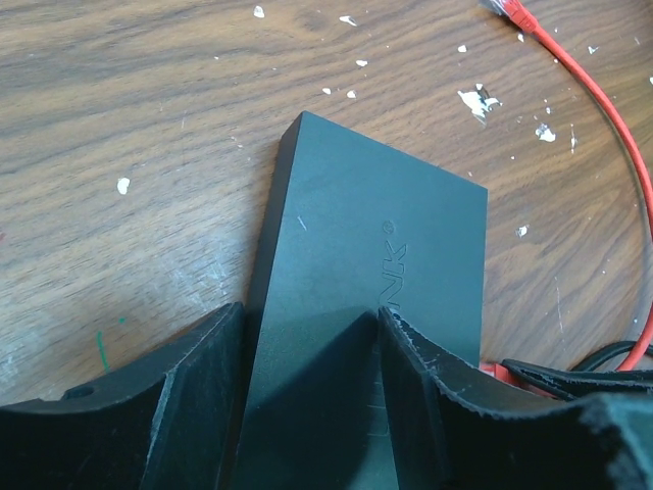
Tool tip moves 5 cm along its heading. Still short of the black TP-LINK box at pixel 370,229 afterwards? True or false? False.
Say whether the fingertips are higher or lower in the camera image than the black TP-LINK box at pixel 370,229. Lower.
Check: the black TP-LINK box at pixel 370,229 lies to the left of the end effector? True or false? False.
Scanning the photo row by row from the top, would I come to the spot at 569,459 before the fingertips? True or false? False.
